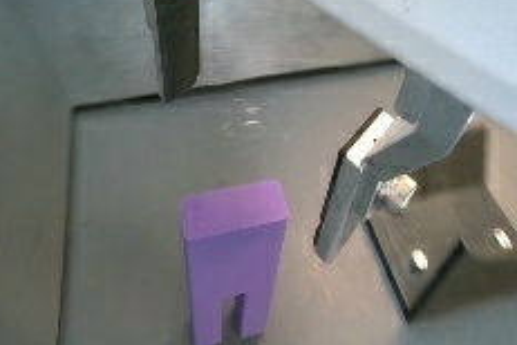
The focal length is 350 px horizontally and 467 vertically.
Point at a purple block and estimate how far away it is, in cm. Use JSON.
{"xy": [233, 238], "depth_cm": 17.4}
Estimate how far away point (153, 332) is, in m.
0.252
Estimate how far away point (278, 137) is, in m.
0.346
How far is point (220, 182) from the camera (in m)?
0.319
